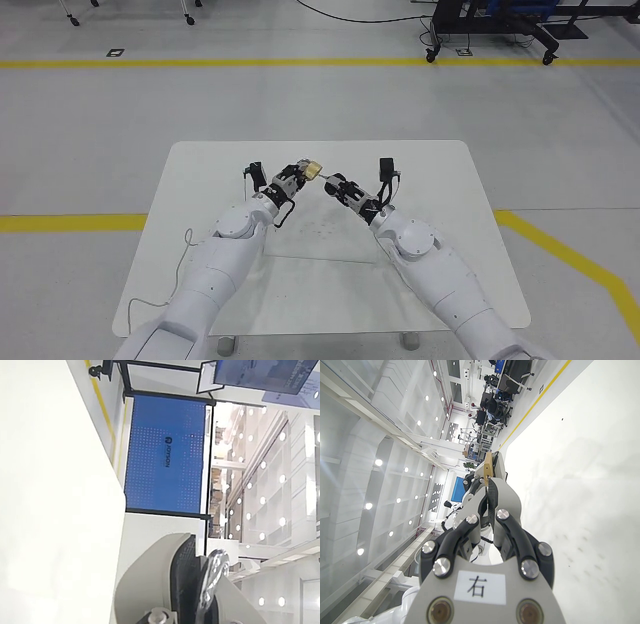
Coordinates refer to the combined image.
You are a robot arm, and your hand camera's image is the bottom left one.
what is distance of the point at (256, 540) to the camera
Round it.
802 centimetres
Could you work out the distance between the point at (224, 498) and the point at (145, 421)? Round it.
515 centimetres
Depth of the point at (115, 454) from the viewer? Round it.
350 centimetres
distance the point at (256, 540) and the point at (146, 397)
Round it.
575 centimetres
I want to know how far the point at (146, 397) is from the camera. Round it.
381 centimetres
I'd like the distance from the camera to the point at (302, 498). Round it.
711 centimetres
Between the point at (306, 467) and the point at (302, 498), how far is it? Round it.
79 centimetres
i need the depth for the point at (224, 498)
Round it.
831 centimetres
